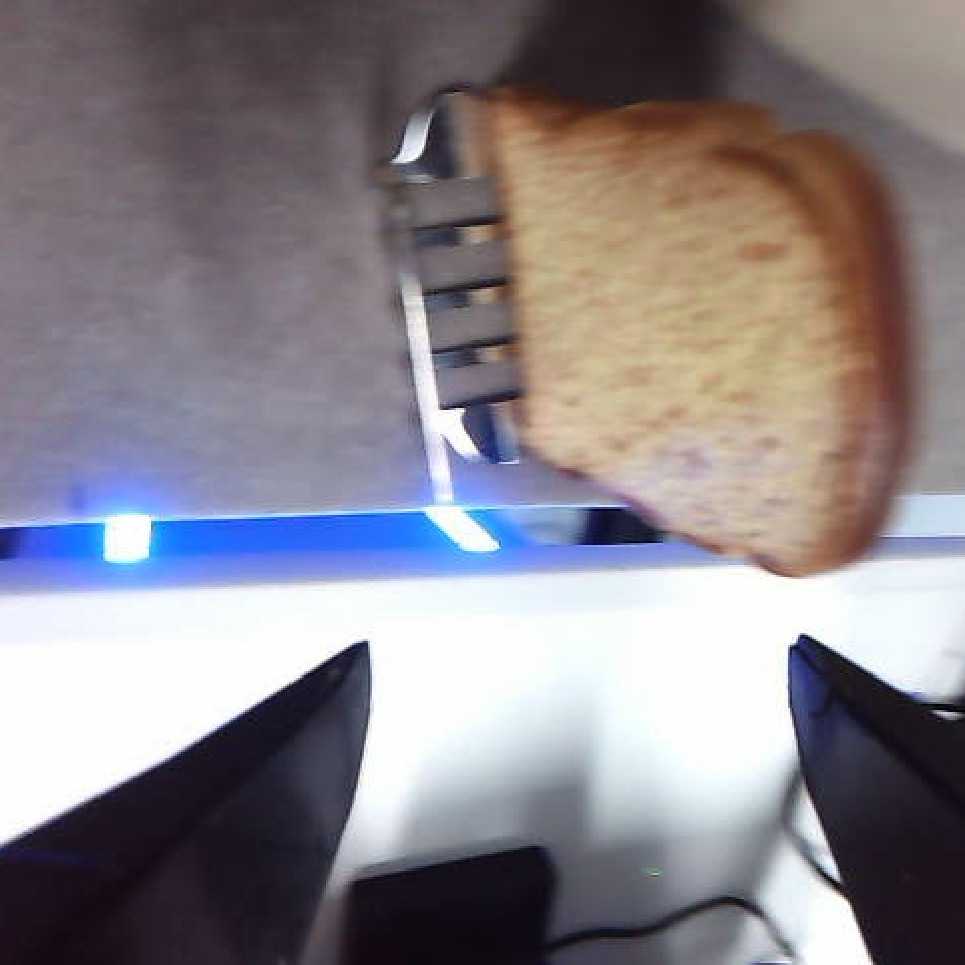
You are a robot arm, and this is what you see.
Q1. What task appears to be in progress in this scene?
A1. Handling food with a robotic gripper

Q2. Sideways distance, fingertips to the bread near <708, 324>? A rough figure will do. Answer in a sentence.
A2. I'd say 30 millimeters right.

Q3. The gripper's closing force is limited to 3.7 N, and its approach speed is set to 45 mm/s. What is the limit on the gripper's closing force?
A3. The gripper's closing force is limited to 3.7 N.

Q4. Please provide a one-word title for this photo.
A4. Toast

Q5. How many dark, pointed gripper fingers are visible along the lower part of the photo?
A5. Two dark, pointed gripper fingers are visible.

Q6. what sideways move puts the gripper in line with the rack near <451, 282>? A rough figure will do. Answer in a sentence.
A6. I'd say 40 millimeters left.

